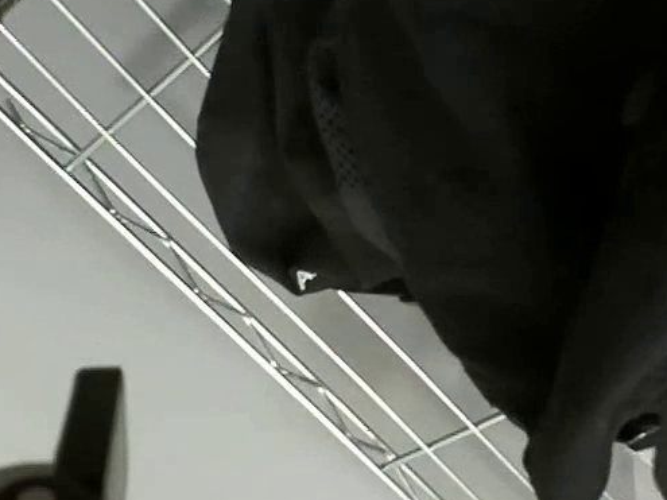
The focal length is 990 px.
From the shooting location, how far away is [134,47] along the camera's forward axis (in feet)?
3.704

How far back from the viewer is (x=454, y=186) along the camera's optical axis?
0.291m

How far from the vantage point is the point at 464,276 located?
0.311 meters

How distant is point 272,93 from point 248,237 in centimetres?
8.4

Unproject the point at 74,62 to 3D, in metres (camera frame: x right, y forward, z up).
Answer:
(-0.276, 1.043, 0.200)

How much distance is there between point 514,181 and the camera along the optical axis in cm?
27.8

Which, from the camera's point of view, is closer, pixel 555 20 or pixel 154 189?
pixel 555 20

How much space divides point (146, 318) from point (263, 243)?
0.468 metres

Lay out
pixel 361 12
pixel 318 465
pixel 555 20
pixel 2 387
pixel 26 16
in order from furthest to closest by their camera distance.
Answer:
pixel 26 16, pixel 318 465, pixel 2 387, pixel 361 12, pixel 555 20

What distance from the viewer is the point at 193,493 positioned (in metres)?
0.809

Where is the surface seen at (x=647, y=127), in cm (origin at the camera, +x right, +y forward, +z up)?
(7.1, 24.1, 2.8)

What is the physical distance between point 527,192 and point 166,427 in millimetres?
611

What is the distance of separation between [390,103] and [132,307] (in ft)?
2.103

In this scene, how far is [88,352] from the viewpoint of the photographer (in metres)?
0.823

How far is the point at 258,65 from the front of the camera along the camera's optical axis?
389mm

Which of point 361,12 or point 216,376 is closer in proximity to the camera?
point 361,12

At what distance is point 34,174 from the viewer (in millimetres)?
908

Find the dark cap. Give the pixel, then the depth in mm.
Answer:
[598,99], 262 mm
